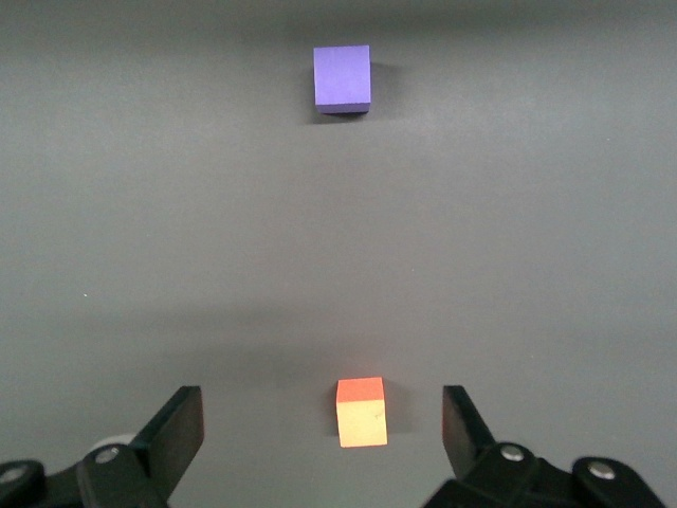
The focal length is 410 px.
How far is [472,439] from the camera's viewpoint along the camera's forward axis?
11.4cm

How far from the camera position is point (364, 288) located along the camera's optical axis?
54.2cm

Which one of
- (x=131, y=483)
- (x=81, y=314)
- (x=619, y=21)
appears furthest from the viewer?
(x=81, y=314)

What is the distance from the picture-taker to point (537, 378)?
55.4cm

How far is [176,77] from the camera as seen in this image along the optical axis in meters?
0.505

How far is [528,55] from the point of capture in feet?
1.591

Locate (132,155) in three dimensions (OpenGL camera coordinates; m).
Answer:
(-0.268, 0.129, -0.523)

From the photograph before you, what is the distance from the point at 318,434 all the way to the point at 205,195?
0.366 m

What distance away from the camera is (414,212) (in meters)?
0.522

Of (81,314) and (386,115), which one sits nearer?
(386,115)

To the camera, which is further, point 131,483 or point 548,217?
point 548,217

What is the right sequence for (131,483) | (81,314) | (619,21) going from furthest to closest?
1. (81,314)
2. (619,21)
3. (131,483)

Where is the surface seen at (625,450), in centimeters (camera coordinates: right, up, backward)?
(39.9, -27.3, -56.9)

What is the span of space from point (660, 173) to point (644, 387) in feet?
0.941

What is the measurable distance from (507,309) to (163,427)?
49.9cm

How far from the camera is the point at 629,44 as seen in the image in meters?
0.479

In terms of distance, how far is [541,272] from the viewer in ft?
1.735

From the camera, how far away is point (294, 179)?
0.521m

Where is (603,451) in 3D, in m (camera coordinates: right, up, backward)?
(0.369, -0.275, -0.570)

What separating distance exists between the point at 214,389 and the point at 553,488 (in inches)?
21.51

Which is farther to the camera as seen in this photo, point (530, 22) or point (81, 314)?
point (81, 314)

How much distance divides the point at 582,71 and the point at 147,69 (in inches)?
20.86

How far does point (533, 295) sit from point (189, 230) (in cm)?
46.0
